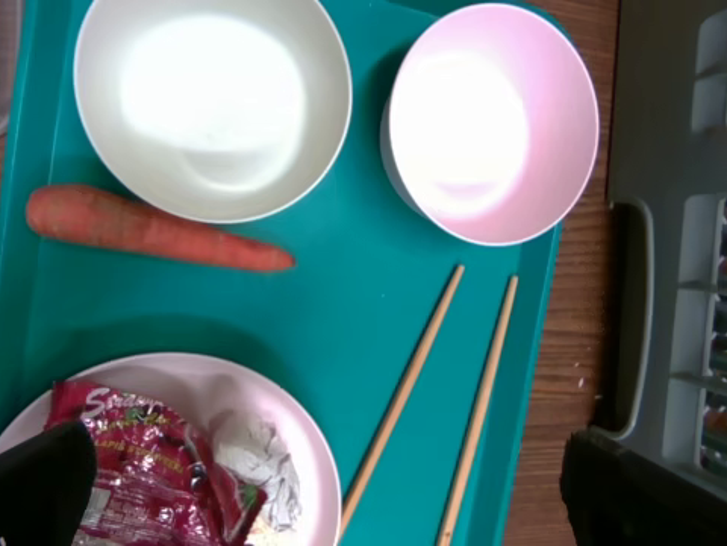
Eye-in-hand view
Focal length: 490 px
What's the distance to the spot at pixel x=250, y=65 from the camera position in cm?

24.6

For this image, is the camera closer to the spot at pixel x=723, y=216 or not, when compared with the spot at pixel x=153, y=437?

No

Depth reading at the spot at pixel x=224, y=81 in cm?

24.5

